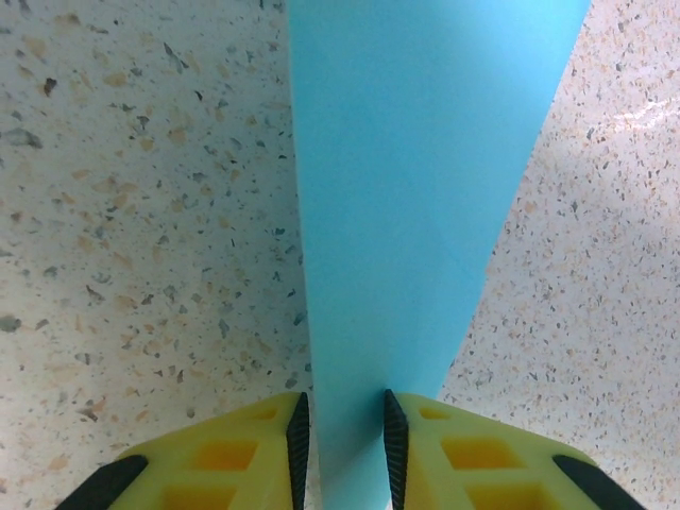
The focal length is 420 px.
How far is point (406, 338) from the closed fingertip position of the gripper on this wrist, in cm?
2.9

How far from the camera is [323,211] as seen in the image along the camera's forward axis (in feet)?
0.349

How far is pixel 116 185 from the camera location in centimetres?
9.0

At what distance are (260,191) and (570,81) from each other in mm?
135

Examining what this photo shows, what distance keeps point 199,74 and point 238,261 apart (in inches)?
1.78

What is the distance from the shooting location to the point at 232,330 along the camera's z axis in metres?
0.103

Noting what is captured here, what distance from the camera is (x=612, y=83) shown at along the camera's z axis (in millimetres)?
176

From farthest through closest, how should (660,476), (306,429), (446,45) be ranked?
(660,476) → (446,45) → (306,429)

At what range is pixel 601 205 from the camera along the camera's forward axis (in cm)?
17.4

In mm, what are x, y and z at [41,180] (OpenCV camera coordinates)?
(-61, -16, 84)

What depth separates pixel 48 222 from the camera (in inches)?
3.32

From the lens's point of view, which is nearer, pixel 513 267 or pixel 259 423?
pixel 259 423

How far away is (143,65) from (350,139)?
5.0 centimetres

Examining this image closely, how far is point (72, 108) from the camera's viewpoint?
86 millimetres

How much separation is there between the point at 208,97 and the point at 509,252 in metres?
0.110

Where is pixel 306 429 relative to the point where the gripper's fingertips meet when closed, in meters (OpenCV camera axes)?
(-0.009, 0.002, -0.003)

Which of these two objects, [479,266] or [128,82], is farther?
[479,266]

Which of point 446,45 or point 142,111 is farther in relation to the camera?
point 446,45

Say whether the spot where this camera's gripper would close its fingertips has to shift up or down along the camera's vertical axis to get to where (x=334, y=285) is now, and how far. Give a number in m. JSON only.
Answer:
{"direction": "up", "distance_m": 0.028}

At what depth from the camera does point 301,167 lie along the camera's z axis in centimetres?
10.8

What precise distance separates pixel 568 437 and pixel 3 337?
18.9 cm

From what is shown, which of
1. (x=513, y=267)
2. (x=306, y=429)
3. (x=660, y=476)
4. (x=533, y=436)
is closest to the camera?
(x=533, y=436)

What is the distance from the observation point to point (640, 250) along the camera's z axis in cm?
18.8

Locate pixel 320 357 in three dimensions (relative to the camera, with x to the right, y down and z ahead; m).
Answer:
(-0.005, 0.025, 0.106)

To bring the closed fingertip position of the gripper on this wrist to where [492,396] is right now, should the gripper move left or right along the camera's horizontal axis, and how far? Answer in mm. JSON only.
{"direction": "right", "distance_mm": 52}

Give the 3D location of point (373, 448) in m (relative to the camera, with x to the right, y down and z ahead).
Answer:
(0.008, 0.050, 0.110)
